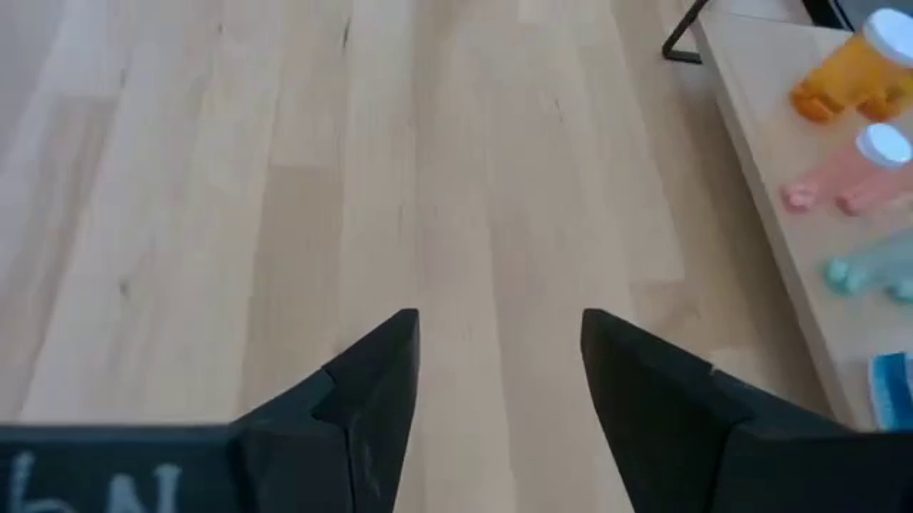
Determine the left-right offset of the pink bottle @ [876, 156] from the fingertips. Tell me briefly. 219 mm to the right, more or less.
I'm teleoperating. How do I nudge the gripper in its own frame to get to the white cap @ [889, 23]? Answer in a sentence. It's 266 mm to the right, 91 mm up and 233 mm forward in the gripper's frame.
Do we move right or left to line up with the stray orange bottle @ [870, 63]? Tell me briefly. Right, no doubt.
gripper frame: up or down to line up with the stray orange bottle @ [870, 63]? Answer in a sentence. It's up.
